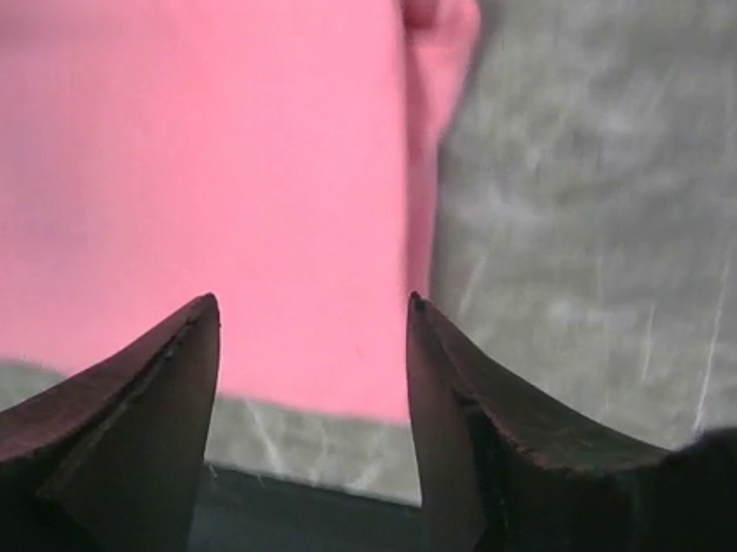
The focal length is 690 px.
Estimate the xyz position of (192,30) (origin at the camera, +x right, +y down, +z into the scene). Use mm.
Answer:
(-60, -84, 227)

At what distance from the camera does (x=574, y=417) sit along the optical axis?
8.7 centimetres

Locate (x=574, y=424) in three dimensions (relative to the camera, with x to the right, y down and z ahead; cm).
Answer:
(2.4, 1.7, 8.3)

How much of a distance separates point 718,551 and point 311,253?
0.225 meters

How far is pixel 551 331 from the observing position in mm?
281

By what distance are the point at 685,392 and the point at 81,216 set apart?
0.847 feet

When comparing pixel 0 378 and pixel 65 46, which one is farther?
pixel 0 378

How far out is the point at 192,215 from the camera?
26.5 centimetres

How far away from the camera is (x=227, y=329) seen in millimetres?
288

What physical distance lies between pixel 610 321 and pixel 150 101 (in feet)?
0.638

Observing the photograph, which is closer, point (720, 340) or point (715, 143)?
point (715, 143)

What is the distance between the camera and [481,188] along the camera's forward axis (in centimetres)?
25.4

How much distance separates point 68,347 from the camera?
320 mm

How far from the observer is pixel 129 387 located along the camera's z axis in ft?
0.306

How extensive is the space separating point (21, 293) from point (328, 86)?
18.9 centimetres

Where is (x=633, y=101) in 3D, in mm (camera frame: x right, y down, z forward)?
(87, -57, 225)

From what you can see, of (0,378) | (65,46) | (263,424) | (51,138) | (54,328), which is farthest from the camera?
(0,378)

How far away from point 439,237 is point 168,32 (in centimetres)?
12.6

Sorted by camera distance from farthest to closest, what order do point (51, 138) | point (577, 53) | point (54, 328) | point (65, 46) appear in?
point (54, 328)
point (51, 138)
point (65, 46)
point (577, 53)

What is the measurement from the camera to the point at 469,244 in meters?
0.268

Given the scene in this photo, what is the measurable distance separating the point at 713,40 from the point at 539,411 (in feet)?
0.568

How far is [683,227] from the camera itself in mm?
244

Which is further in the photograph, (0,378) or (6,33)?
(0,378)
